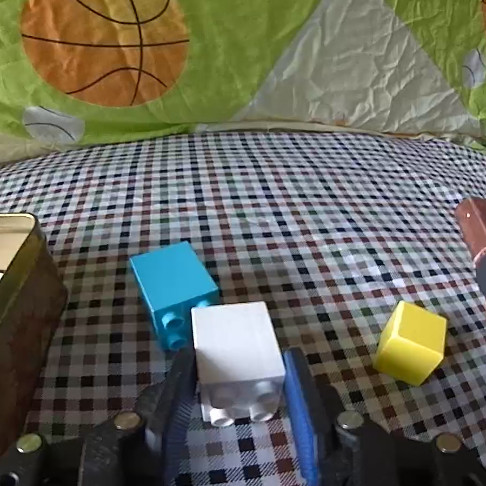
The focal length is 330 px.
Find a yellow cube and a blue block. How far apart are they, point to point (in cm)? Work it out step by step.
Yellow cube: pixel (411, 348), depth ~ 13.3 cm
Blue block: pixel (173, 292), depth ~ 14.4 cm
Offset across the image ~ 11.0 cm
Depth offset = 14.4 - 13.3 = 1.1 cm
Distance = sqrt(offset across the image**2 + depth offset**2) = sqrt(11.0**2 + 1.1**2) = 11.1 cm
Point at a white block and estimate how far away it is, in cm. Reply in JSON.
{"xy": [238, 357], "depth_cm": 12.1}
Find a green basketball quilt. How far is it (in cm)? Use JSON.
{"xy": [194, 13], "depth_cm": 22.9}
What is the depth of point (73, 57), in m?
0.223
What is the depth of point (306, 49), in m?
0.281
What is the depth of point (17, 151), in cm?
28.7
